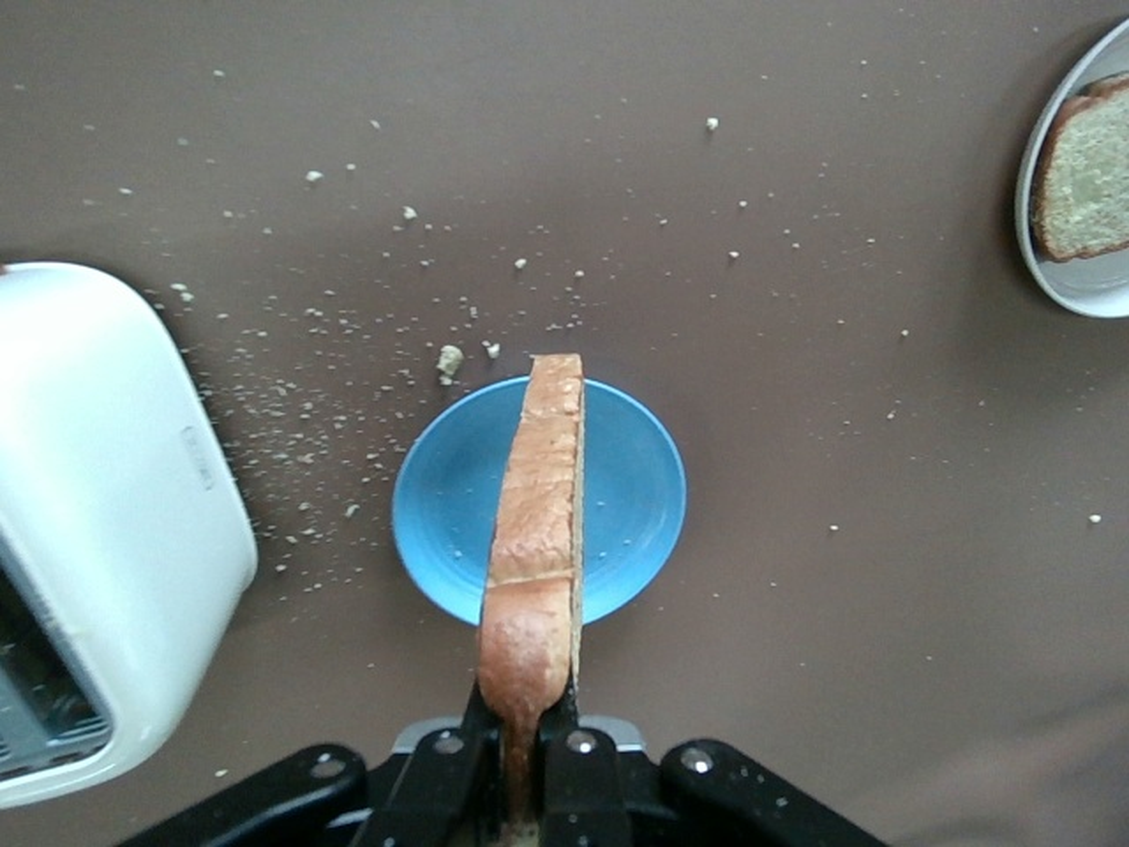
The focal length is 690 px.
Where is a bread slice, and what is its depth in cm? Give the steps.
Location: (1080, 203)
Edge pixels: (1080, 94), (1080, 258)
Size in pixels = 258 - 94 = 164 px
Actual size: about 10.2 cm
Depth = focal length * actual size / size in pixels = 690 * 10.2 / 164 = 42.9 cm
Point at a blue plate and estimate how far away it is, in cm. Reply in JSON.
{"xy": [448, 484], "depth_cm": 45.5}
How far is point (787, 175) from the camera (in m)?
0.420
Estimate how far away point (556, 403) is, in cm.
17.7
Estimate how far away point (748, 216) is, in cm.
42.6
